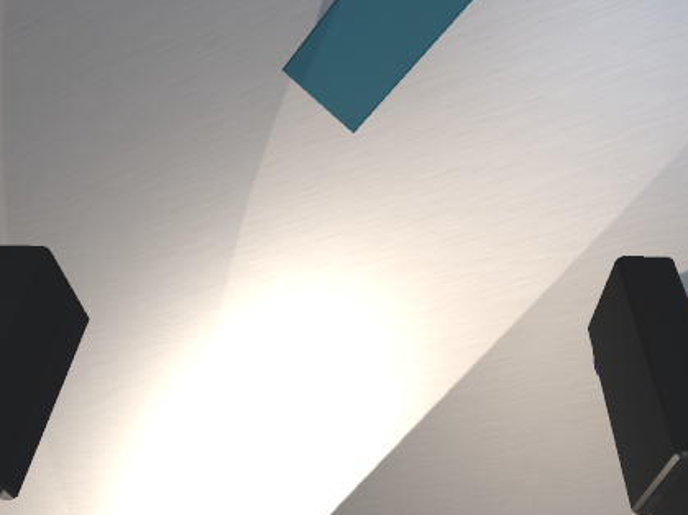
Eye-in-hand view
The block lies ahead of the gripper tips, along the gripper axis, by 10.4 cm.
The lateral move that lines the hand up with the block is 1.1 cm right.
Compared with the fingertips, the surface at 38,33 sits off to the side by 13.1 cm left.
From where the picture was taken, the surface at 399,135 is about 23.4 cm away.
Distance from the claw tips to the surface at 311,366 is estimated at 18.5 cm.
